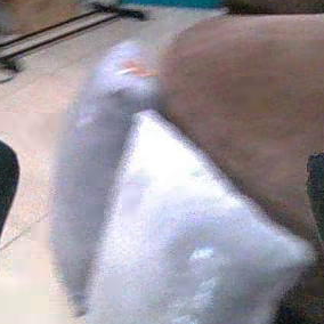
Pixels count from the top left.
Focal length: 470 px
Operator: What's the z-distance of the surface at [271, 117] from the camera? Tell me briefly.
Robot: The surface at [271, 117] is at a depth of 19.3 inches.
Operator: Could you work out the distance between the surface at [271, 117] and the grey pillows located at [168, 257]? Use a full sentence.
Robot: The estimated distance from the grey pillows located at [168, 257] to the surface at [271, 117] is 7.4 inches.
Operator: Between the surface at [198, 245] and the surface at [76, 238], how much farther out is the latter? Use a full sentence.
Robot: Relative to the camera, the surface at [76, 238] is deeper than the surface at [198, 245] by 13.2 inches.
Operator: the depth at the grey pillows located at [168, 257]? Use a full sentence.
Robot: Measured from the camera, the grey pillows located at [168, 257] are 16.1 inches away.
